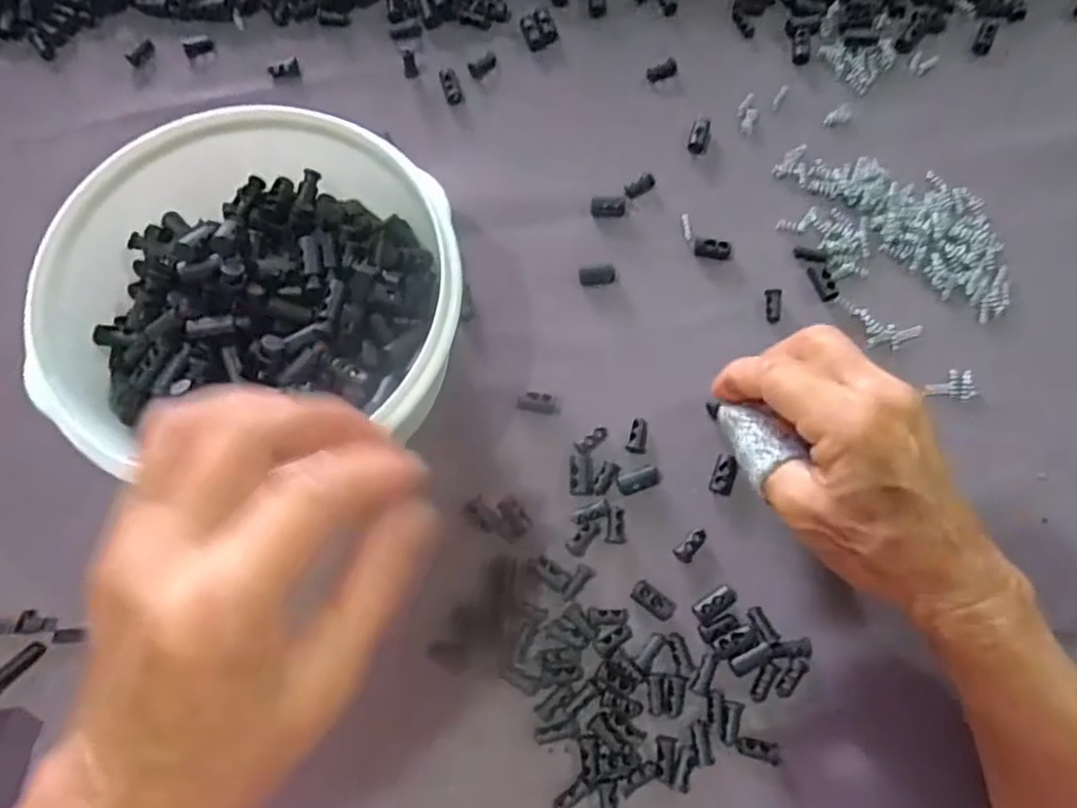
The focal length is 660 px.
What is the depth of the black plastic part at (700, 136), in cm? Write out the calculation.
Edges: (704, 117), (694, 155)
Actual size: about 2.1 cm
Size in pixels = sqrt((704 - 694)^2 + (155 - 117)^2) = 39 px
Depth = focal length * actual size / size in pixels = 660 * 2.1 / 39 = 35.5 cm
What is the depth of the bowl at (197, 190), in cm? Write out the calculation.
Edges: (27, 290), (464, 290)
Actual size: about 19.4 cm
Size in pixels = 464 - 27 = 437 px
Depth = focal length * actual size / size in pixels = 660 * 19.4 / 437 = 29.3 cm
